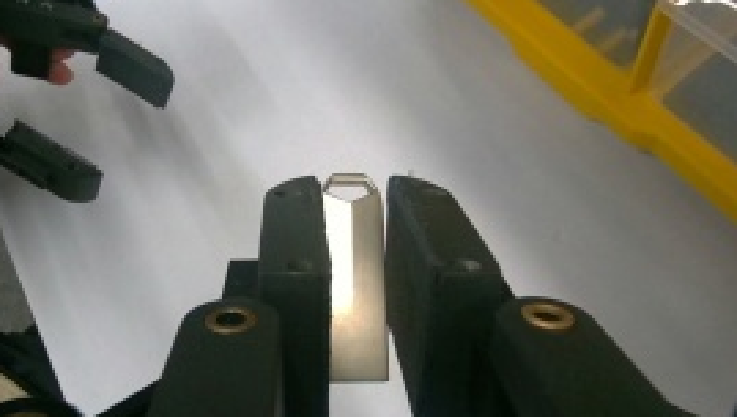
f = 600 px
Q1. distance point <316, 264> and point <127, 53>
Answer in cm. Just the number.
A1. 24.2

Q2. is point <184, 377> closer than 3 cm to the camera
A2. Nope.

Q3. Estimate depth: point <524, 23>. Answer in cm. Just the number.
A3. 29.5

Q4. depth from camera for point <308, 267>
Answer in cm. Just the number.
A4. 7.9

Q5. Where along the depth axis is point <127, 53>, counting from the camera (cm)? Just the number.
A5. 27.9

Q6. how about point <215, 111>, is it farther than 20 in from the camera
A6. Nope.

